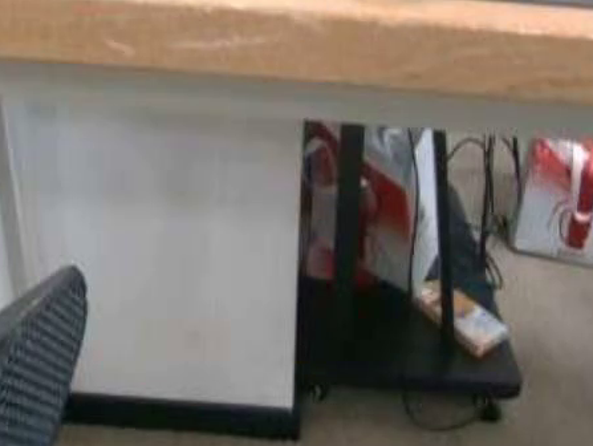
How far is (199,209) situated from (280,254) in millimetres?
136

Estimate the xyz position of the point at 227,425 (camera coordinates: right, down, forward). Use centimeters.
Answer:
(-11.6, 26.4, 111.8)

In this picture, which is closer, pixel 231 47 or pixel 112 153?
pixel 231 47

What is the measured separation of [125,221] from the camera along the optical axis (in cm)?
99.7

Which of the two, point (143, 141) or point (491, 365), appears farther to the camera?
point (491, 365)

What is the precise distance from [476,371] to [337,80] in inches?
39.93

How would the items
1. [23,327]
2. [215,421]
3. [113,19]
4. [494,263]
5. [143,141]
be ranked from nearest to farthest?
[23,327], [113,19], [143,141], [215,421], [494,263]

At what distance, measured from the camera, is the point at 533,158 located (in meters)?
1.560

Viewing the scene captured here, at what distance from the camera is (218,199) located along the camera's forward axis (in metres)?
0.981

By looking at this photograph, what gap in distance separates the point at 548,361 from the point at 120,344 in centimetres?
85.4

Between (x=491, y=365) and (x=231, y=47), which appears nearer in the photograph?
(x=231, y=47)

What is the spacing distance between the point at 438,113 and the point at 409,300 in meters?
1.082

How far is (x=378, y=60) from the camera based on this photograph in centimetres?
23.6

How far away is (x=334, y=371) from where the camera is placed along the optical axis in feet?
3.790

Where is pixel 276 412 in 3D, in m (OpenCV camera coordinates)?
(-0.030, 0.245, 1.111)

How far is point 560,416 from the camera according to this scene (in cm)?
121.3

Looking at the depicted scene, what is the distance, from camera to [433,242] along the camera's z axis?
1.176 metres

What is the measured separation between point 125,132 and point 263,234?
0.237m

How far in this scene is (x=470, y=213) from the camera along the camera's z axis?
177.1 centimetres

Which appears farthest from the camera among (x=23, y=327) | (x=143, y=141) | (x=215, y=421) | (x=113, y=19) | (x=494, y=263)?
(x=494, y=263)

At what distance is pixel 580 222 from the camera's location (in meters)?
1.559

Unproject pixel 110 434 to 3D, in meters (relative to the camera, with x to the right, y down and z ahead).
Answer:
(-0.317, 0.275, 1.111)

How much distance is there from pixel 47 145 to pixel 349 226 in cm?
50.0
